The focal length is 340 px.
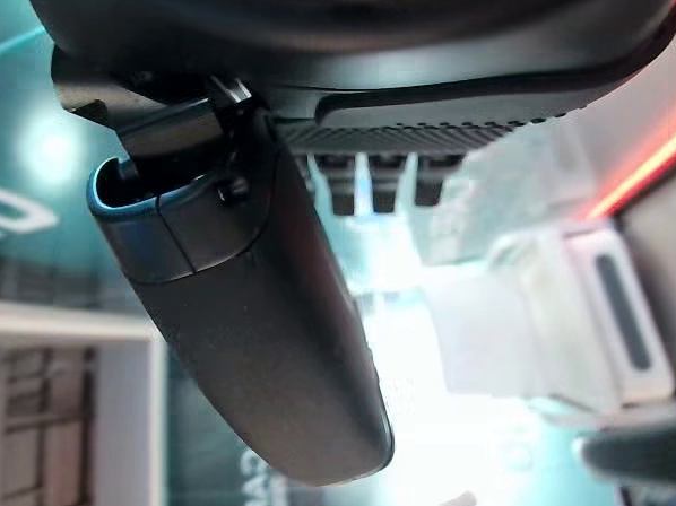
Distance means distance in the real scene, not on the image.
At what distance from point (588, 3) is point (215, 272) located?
0.264ft

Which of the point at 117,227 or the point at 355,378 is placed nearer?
the point at 117,227

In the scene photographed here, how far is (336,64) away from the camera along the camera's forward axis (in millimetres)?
55

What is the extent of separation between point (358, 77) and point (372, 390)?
0.263 ft

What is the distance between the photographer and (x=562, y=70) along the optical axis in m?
0.058

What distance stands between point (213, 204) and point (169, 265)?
0.61 inches

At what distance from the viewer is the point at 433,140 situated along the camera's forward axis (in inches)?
3.31

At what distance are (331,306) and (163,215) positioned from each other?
40mm

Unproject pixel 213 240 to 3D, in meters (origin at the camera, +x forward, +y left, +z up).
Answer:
(0.064, 0.023, 0.002)

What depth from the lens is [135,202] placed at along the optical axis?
0.211 feet

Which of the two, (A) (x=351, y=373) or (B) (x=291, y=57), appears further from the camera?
(A) (x=351, y=373)

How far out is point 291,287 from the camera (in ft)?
0.239

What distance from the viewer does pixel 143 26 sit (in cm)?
4.6

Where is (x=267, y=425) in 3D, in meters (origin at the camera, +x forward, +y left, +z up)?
(0.091, 0.019, -0.047)

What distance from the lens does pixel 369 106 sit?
65mm

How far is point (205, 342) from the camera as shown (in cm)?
7.6

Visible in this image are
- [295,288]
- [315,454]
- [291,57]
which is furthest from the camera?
[315,454]

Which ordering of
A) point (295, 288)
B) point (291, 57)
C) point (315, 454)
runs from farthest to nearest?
point (315, 454), point (295, 288), point (291, 57)

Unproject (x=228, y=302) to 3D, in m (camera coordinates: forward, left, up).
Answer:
(0.071, 0.023, -0.010)

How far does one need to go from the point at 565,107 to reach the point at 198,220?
0.073 metres

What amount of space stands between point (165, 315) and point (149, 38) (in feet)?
0.162

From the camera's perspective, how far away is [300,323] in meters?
0.077

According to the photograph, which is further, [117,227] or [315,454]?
[315,454]
